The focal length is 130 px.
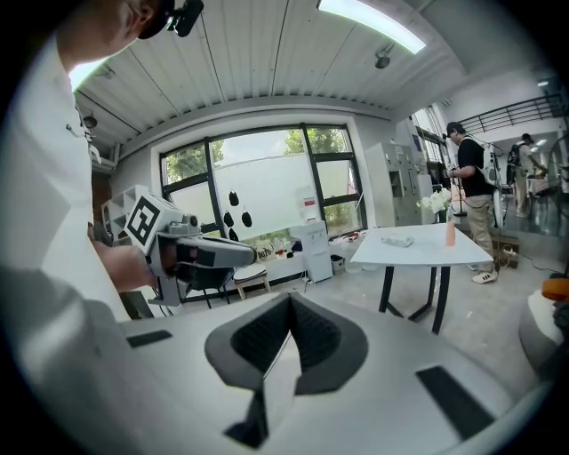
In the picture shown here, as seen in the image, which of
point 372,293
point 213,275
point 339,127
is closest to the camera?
point 213,275

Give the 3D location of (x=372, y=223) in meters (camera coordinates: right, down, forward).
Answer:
(1.618, -0.041, 2.316)

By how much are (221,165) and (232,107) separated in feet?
3.121

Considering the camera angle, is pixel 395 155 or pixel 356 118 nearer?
pixel 395 155

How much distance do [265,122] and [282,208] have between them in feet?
4.957

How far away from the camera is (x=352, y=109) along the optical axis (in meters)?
1.921

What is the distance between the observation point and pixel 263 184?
7.108 ft

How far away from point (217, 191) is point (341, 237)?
2.306 metres

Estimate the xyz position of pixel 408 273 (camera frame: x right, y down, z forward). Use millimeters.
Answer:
(1595, 634, 1367)

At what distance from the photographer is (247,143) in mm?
2057

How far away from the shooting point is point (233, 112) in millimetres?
1587

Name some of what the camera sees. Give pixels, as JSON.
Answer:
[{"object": "big window", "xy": [258, 191]}]

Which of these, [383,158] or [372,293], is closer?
[372,293]

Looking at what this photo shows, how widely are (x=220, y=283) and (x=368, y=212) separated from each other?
2.776 metres

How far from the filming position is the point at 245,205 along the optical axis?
2137 millimetres

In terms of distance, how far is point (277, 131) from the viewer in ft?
6.982

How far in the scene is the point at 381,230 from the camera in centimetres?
104.7

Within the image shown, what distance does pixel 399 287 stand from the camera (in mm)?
1212
